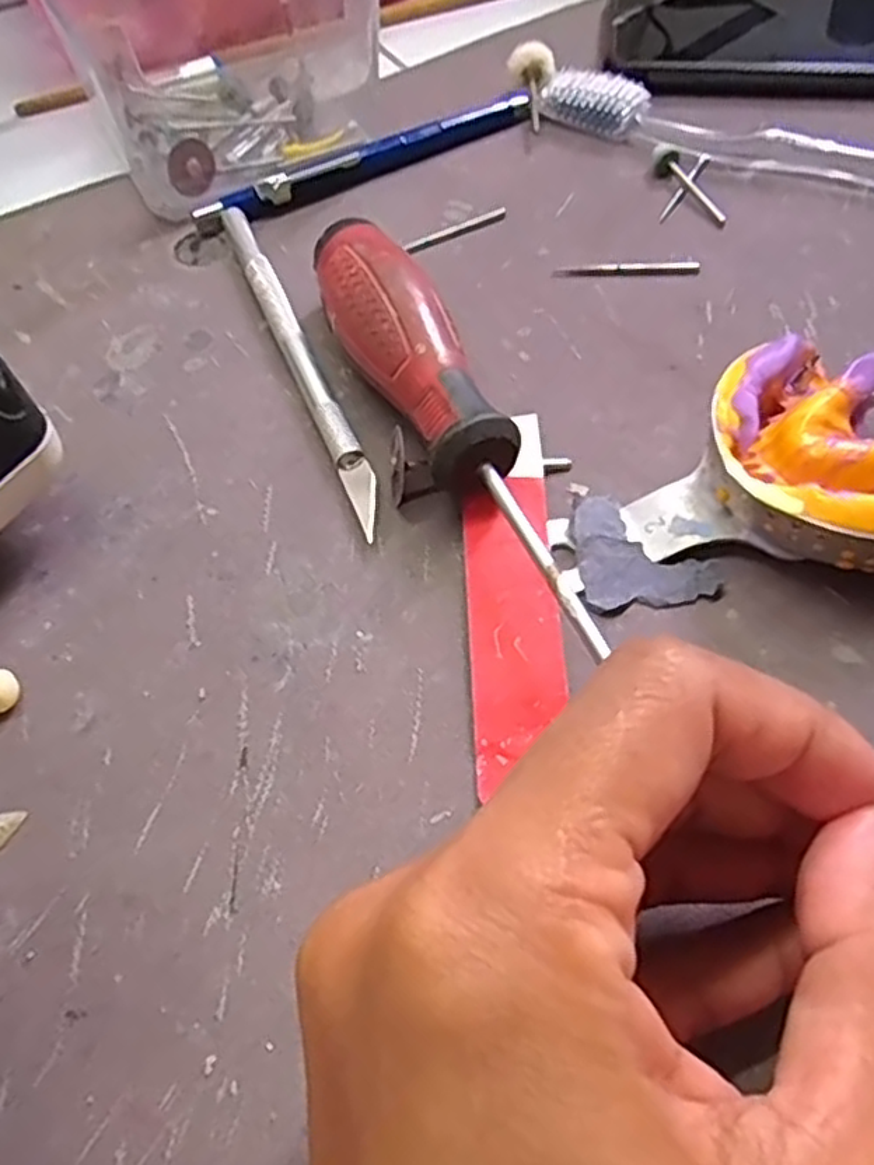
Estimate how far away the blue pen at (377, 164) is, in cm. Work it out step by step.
Edge pixels: (196, 226), (527, 100)
Real size across the line of sight ~ 12.1 cm
Size in pixels = sqrt((527 - 196)**2 + (226 - 100)**2) = 354 px
Focal length ~ 830 px
Distance from the camera = focal length * real size / size in pixels = 830 * 12.1 / 354 = 28.4 cm
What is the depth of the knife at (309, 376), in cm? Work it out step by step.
Edge pixels: (228, 208), (374, 527)
Real size across the line of sight ~ 10.0 cm
Size in pixels = sqrt((374 - 228)**2 + (527 - 208)**2) = 351 px
Distance from the camera = focal length * real size / size in pixels = 830 * 10.0 / 351 = 23.6 cm
